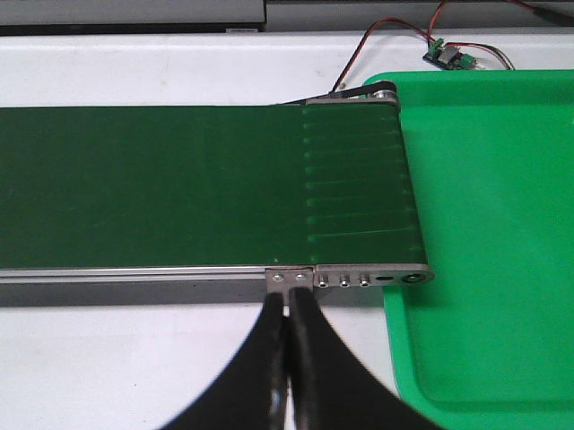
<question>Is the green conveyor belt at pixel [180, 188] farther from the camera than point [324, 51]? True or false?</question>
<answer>False</answer>
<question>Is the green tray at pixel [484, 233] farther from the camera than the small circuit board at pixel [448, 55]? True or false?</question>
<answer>False</answer>
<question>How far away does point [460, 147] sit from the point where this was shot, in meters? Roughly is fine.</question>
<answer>0.43 meters</answer>
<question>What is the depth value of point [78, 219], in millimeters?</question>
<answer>319 millimeters</answer>
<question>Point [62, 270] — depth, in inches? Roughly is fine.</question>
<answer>12 inches</answer>
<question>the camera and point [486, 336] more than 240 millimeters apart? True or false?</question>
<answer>True</answer>
